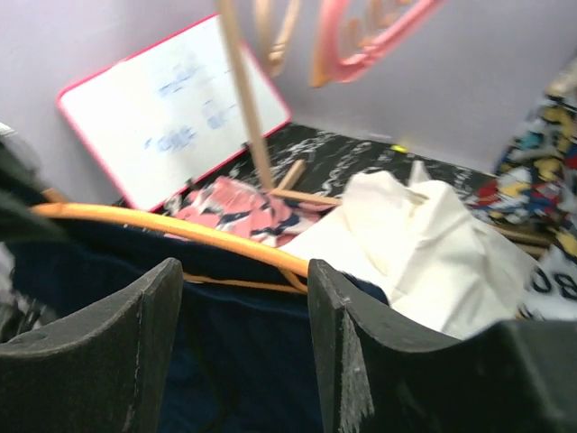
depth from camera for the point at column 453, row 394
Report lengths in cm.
4.5

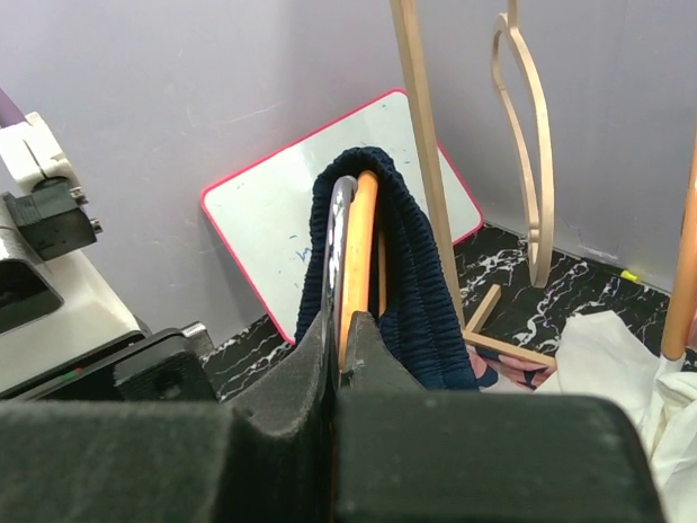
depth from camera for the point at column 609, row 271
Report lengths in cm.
78.2

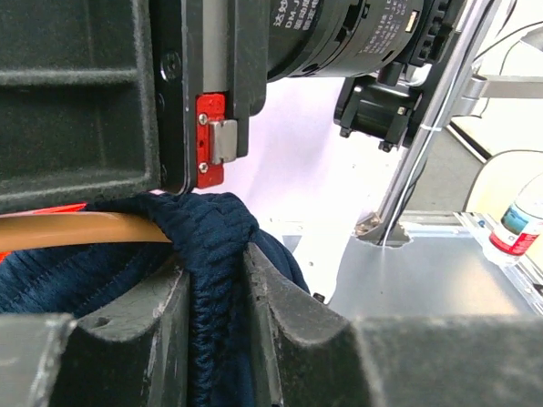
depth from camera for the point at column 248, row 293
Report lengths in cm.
11.6

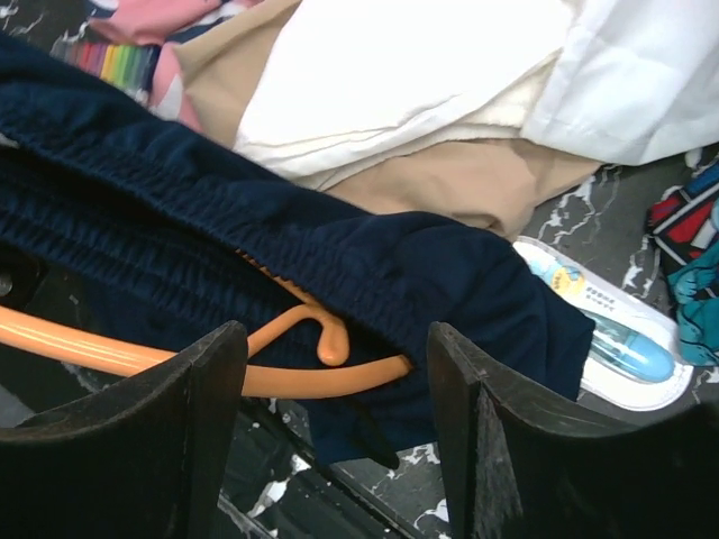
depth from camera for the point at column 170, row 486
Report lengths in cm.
8.6

